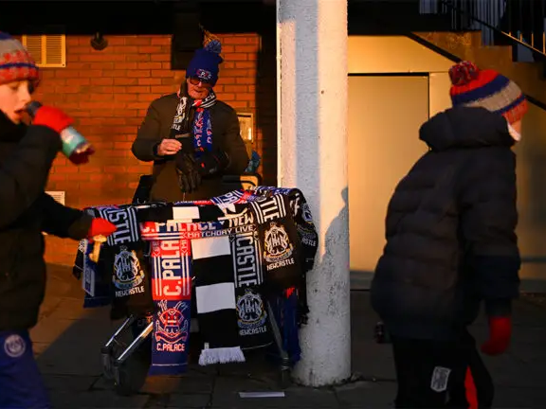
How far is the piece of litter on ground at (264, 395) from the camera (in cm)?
516.8
